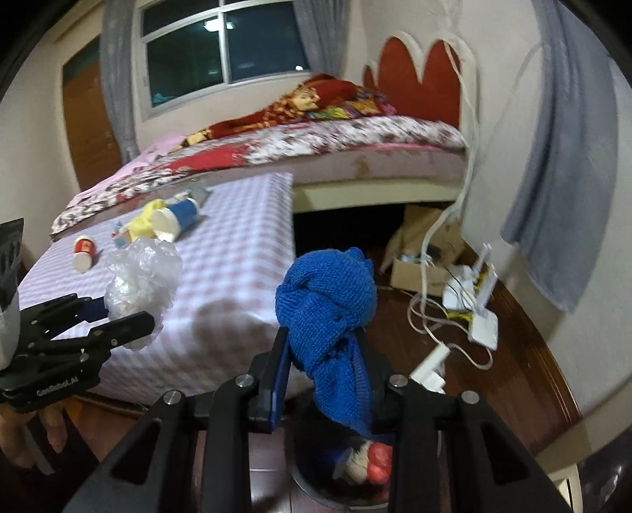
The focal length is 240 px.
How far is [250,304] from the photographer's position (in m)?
0.246

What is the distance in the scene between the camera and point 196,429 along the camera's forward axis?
65 millimetres

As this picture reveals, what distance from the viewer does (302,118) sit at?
1.302 metres

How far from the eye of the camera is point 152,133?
5.267ft

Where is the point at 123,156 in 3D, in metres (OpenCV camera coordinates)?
(-1.828, -1.096, 1.536)

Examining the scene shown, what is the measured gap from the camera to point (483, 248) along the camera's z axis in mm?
760

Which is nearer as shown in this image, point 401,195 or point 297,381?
point 297,381

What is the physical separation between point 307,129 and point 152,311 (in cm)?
93.9

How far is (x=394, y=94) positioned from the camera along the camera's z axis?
1.109 meters

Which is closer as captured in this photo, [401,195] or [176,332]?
[176,332]

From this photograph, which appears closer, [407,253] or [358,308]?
[358,308]

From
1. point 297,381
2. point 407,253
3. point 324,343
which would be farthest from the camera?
point 407,253

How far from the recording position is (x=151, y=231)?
412 millimetres

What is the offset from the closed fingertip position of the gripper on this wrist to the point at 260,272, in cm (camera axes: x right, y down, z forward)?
(-7.0, -3.6, 15.7)

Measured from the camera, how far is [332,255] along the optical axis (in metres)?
0.122

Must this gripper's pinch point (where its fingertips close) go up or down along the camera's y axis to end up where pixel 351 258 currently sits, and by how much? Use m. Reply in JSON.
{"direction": "up", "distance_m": 0.044}

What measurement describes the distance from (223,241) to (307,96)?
52.97 inches

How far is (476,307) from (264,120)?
161.4 cm

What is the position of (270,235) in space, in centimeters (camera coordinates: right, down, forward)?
(-7.2, -5.6, 36.3)

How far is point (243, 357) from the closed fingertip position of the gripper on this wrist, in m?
0.169

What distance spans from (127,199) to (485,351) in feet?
4.362

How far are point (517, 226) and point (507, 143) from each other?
35.1 cm

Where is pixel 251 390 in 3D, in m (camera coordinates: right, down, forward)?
(-0.023, 0.041, 0.075)

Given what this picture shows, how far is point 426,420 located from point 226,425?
58 mm

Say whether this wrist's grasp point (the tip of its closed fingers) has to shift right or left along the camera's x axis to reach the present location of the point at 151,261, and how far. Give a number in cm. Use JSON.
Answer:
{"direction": "left", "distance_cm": 12.5}

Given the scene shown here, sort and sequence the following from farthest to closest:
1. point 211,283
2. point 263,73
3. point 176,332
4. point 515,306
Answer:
1. point 263,73
2. point 515,306
3. point 211,283
4. point 176,332

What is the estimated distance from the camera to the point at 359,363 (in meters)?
0.090
